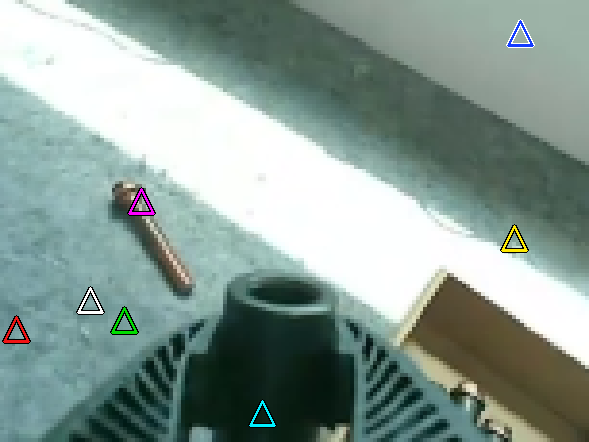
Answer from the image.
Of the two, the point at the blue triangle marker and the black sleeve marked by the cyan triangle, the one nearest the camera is the black sleeve marked by the cyan triangle.
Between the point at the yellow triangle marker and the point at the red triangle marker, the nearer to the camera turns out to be the point at the red triangle marker.
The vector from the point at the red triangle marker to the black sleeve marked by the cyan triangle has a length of 11 inches.
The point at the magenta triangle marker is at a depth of 16 inches.
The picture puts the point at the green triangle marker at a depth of 15 inches.
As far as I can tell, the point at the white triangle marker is 15 inches from the camera.
